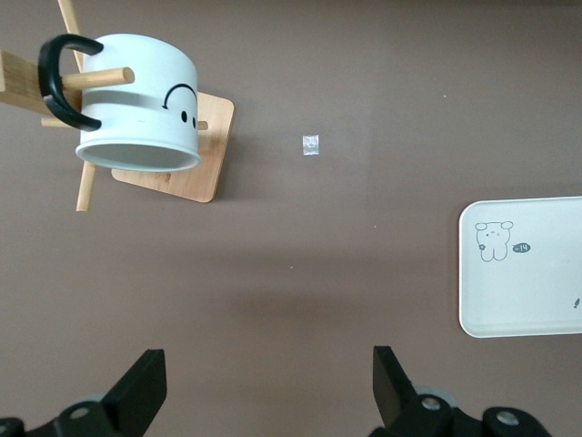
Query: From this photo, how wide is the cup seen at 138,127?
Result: 10.6 cm
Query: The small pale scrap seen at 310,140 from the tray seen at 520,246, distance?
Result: 37.2 cm
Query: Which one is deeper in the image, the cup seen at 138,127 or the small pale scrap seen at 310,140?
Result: the small pale scrap
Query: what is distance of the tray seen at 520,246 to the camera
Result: 55.4 cm
